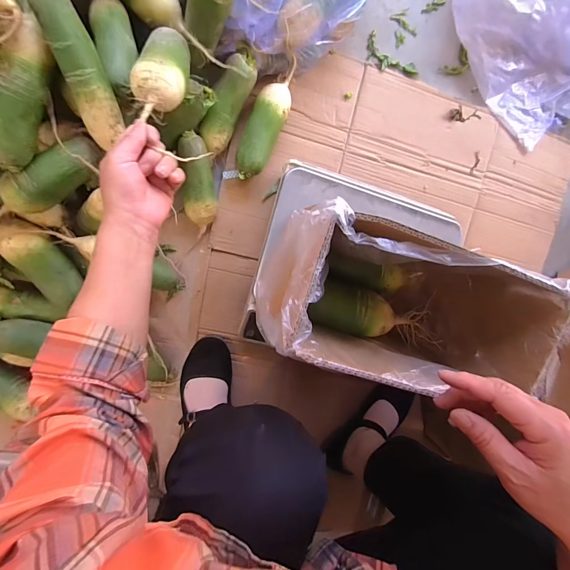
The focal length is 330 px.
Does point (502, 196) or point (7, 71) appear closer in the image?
point (7, 71)

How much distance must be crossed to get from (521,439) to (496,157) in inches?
24.97

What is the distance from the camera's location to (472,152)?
0.665 metres

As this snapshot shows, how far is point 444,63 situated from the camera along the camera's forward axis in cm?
63.3

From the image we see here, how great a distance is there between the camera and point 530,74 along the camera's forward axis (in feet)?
2.190

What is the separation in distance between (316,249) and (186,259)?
0.387m

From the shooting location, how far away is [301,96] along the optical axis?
595 mm

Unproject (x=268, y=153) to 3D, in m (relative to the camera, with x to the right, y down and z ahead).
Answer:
(-0.028, -0.226, 0.561)

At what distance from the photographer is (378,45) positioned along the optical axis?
2.011ft

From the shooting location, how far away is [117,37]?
431 mm

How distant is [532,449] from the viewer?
0.236m

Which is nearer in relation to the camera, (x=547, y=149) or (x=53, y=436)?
(x=53, y=436)

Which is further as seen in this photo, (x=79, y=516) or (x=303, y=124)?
(x=303, y=124)

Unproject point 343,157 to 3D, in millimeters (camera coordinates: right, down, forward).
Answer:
(112, -244, 625)

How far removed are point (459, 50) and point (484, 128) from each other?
0.157 m

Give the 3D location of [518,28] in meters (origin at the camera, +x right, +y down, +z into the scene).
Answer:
(0.409, -0.451, 0.568)

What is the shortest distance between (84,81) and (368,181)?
0.476 metres

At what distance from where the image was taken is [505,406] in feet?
0.806

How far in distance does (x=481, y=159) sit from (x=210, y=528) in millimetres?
767

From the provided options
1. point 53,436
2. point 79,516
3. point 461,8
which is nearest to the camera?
point 79,516

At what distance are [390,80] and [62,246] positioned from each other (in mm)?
647

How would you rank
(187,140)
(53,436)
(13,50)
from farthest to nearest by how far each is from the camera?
1. (187,140)
2. (13,50)
3. (53,436)

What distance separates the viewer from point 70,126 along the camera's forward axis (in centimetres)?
46.5
